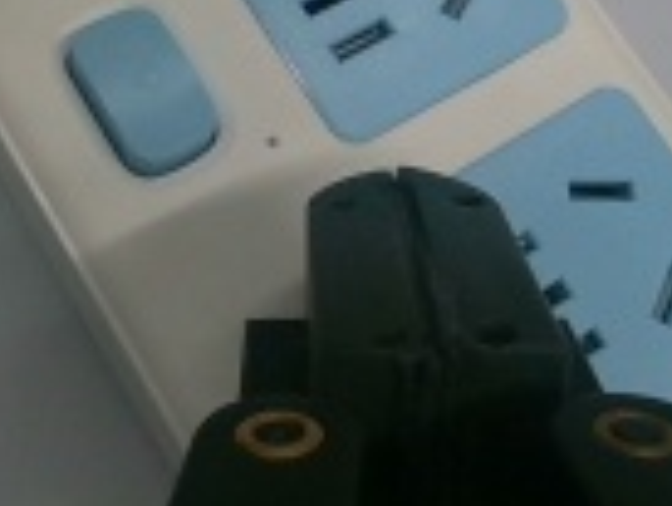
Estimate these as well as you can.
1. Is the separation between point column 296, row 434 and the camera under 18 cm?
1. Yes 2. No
1.
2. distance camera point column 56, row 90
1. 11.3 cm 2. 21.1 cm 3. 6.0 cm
1.
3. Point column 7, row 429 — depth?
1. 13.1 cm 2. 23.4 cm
1.
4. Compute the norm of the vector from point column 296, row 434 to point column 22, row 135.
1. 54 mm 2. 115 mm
1.
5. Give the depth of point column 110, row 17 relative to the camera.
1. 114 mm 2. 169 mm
1.
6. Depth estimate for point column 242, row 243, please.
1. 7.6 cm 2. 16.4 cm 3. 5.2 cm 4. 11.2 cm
4.
